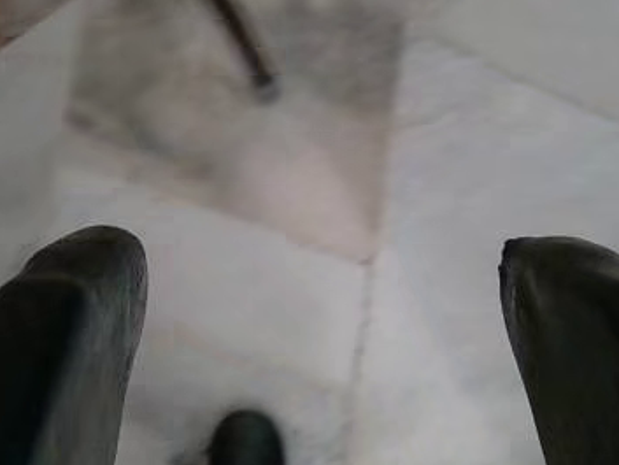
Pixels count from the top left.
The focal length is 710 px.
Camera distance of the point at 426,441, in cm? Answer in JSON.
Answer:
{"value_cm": 65.9}
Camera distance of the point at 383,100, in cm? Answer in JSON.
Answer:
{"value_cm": 68.8}
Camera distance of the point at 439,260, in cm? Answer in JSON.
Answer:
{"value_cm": 67.5}
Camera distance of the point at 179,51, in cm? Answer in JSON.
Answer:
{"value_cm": 69.0}
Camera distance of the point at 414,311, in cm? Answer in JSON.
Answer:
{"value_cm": 67.0}
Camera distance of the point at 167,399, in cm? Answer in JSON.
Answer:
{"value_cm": 65.8}
